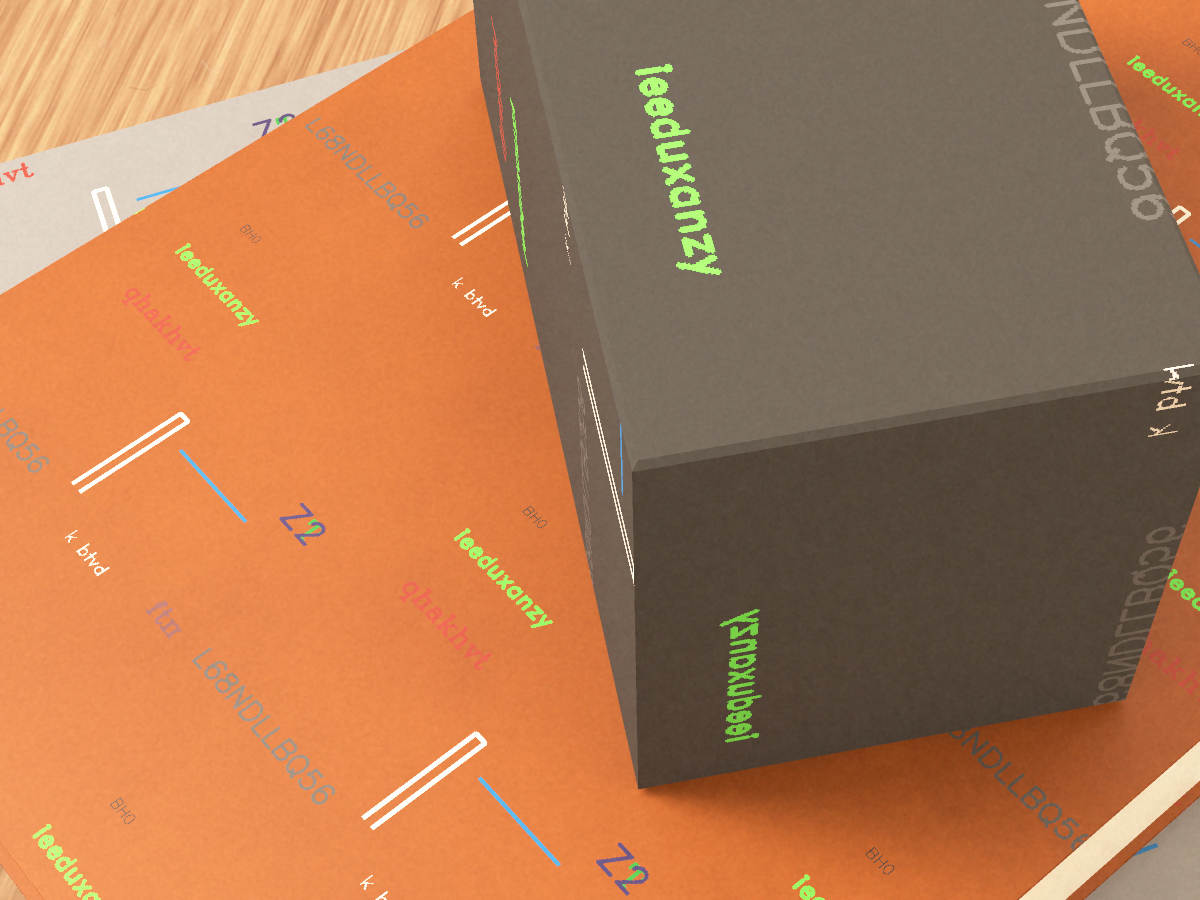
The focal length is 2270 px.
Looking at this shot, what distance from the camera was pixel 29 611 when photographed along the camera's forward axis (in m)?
0.313

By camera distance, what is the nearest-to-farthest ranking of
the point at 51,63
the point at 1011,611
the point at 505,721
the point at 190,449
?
the point at 1011,611
the point at 505,721
the point at 190,449
the point at 51,63

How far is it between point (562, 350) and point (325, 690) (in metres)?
0.056

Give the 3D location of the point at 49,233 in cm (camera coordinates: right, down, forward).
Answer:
(-9.4, -3.7, 38.8)

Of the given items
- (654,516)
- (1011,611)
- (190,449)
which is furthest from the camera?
(190,449)

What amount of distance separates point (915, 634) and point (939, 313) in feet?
0.156

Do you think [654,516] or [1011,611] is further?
[1011,611]

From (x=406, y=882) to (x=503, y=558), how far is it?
0.163 feet

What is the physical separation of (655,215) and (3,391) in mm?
125

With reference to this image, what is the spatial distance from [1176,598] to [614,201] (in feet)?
0.348

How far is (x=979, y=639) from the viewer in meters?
0.278

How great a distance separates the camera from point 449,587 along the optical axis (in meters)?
0.313

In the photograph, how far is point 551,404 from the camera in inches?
13.02

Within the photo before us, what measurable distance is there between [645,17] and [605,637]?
3.32 inches

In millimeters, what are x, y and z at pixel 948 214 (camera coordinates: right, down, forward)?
(39, -26, 252)

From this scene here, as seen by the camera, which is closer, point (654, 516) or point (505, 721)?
point (654, 516)

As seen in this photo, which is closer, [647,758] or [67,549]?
[647,758]

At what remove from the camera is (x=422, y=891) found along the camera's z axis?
288mm

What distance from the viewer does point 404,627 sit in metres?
0.310

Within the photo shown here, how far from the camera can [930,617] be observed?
27.2 cm

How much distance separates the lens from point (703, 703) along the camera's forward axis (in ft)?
0.913

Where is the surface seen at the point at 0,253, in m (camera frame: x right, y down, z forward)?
(-0.102, -0.033, 0.386)

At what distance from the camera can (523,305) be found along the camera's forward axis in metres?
0.341
